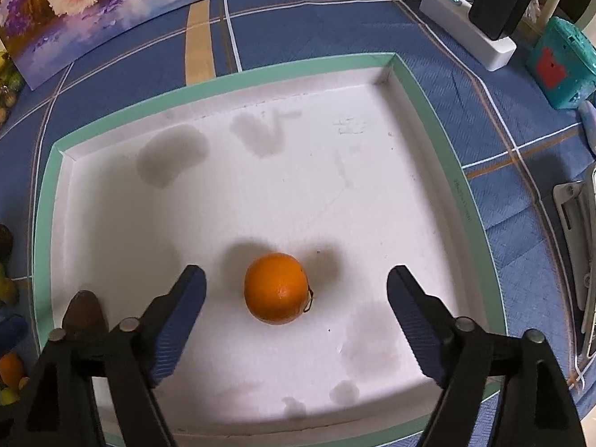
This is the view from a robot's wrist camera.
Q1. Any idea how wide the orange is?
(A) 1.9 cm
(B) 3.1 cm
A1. B

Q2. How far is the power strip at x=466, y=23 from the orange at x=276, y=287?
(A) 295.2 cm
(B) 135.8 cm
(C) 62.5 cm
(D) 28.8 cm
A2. D

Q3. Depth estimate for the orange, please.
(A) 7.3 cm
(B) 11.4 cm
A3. B

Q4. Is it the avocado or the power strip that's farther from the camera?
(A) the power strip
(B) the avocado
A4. A

